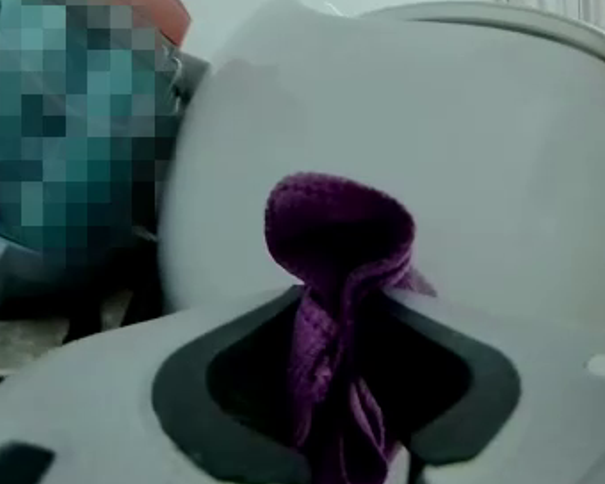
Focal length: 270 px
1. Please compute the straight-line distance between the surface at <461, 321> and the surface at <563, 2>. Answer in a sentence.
The real-world distance between the surface at <461, 321> and the surface at <563, 2> is approximately 115.7 inches.
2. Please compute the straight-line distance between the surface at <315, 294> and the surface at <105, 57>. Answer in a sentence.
The real-world distance between the surface at <315, 294> and the surface at <105, 57> is approximately 10.9 inches.
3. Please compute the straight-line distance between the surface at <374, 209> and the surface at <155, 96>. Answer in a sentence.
The real-world distance between the surface at <374, 209> and the surface at <155, 96> is approximately 11.3 inches.
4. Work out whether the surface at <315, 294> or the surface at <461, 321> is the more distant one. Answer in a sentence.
Between the surface at <315, 294> and the surface at <461, 321>, the one lying at greater depth is the surface at <315, 294>.
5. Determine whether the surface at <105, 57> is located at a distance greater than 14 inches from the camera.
No.
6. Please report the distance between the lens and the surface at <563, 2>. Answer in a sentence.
The distance from the camera to the surface at <563, 2> is 39.3 inches.
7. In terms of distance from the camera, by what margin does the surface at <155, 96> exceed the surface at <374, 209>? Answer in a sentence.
The difference in camera distance, the surface at <155, 96> minus the surface at <374, 209>, is 6.4 inches.
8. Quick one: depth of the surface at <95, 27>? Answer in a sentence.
The distance between the lens and the surface at <95, 27> is 6.4 inches.
